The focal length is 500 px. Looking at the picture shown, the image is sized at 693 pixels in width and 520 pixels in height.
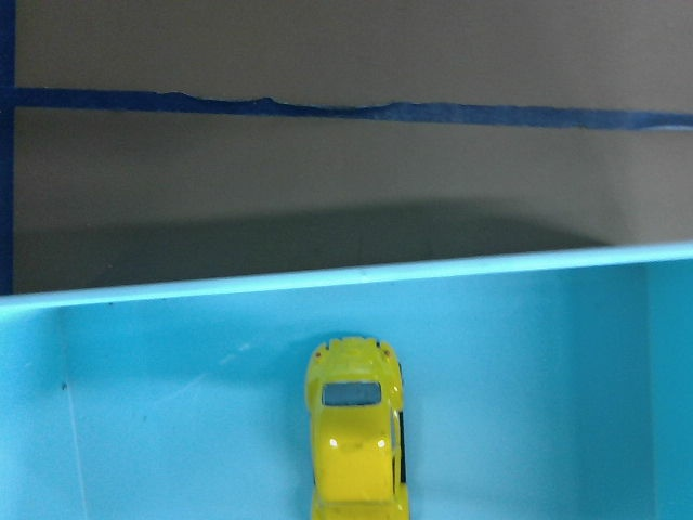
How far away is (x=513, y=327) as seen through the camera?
0.248 meters

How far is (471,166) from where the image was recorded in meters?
0.250

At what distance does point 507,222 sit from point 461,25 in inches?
3.94

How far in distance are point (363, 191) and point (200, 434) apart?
0.153 m

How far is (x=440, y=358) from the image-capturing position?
0.251 meters

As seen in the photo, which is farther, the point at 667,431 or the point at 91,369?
the point at 91,369

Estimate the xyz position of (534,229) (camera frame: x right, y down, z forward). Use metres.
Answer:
(0.093, -0.015, 0.250)

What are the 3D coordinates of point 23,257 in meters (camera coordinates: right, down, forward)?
(-0.175, -0.001, 0.270)

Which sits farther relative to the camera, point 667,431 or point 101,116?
point 101,116

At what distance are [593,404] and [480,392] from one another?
0.183 feet

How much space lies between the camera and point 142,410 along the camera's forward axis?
0.265m

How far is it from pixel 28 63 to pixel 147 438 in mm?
209

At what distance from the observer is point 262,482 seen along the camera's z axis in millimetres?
261

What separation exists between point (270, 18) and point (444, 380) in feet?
0.667

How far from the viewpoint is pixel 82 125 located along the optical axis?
0.264 meters

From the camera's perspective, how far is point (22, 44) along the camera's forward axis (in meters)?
0.264

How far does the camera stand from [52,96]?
264 millimetres

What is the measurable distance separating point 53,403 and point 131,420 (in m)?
0.040

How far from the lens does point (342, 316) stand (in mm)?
254

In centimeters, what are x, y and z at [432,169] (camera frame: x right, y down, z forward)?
(4.3, -4.5, 25.1)
